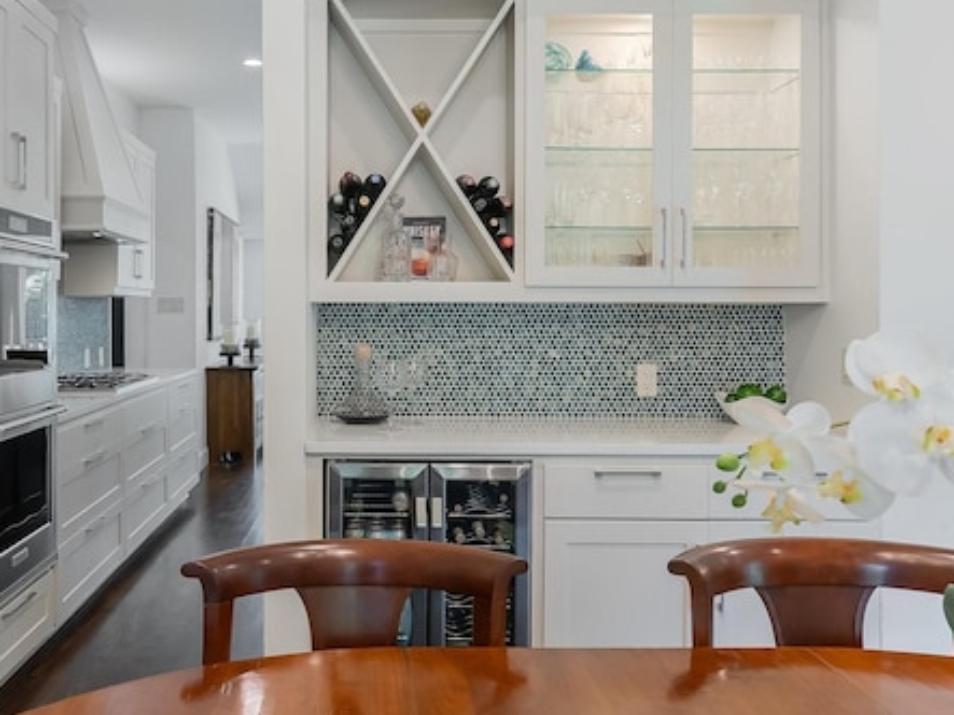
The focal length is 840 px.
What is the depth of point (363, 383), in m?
2.801
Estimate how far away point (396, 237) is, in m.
2.820
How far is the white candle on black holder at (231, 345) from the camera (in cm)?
727.3
